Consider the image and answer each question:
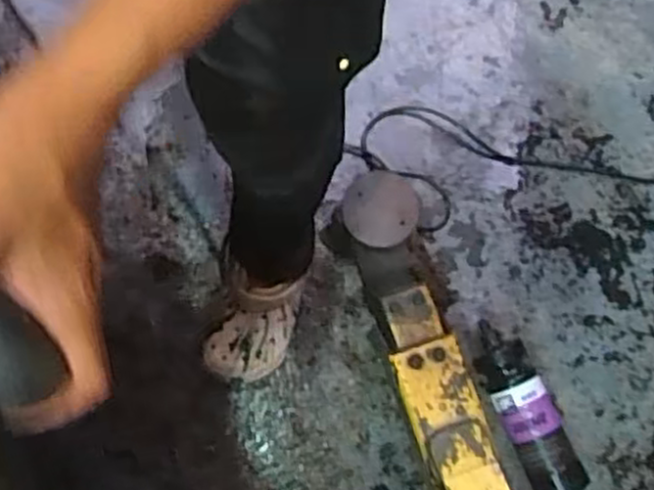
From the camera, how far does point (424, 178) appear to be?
4.090 ft

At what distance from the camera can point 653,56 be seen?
1.346 metres

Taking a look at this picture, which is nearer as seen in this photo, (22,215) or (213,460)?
(22,215)

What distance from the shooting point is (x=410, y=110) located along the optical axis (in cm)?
128.3

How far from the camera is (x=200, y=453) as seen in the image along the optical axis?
1.123m

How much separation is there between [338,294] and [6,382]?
93.0 cm

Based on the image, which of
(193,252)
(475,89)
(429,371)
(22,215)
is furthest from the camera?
(475,89)

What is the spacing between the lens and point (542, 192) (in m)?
1.285

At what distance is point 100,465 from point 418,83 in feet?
2.595

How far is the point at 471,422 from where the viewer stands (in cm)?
105.4

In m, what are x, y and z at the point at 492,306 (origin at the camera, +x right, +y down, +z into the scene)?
(0.261, 0.097, 1.223)

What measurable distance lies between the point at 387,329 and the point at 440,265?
0.608ft

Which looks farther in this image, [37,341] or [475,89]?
[475,89]

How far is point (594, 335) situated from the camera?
1227 mm

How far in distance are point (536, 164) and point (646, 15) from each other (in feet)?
1.133

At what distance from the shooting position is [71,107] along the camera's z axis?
0.975 ft

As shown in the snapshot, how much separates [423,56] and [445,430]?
63.3 cm

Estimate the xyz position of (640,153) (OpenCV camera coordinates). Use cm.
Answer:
(52.4, -15.3, 131.6)

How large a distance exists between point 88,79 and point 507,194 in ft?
3.442

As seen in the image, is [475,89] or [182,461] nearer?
[182,461]

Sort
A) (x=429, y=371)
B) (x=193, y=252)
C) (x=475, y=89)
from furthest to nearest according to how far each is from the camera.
(x=475, y=89), (x=193, y=252), (x=429, y=371)

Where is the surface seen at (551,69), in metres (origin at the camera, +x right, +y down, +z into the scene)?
(0.380, -0.296, 1.336)

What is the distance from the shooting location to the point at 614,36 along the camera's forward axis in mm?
1362
